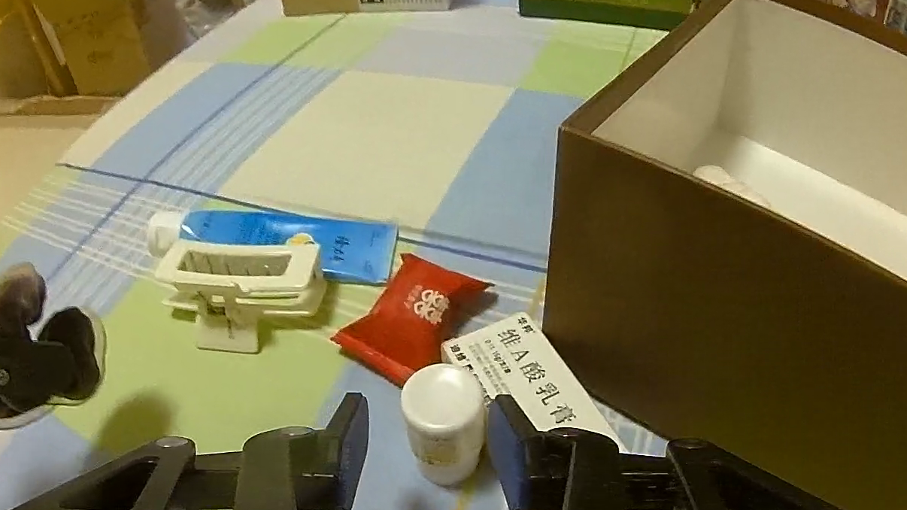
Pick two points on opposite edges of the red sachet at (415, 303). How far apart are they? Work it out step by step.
True size: about 5.5 cm
Endpoints: (373, 368), (440, 267)
Size in the image = sqrt((440 - 373)^2 + (368 - 267)^2) = 121 px
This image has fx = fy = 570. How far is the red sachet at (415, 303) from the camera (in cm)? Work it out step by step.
Distance from the camera = focal length * true size / size in the image = 570 * 5.5 / 121 = 25.9 cm
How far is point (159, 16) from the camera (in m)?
1.020
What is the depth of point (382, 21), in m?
0.518
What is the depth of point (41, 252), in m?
0.326
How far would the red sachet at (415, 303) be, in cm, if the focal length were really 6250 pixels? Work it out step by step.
Distance from the camera = focal length * true size / size in the image = 6250 * 5.5 / 121 = 284.1 cm
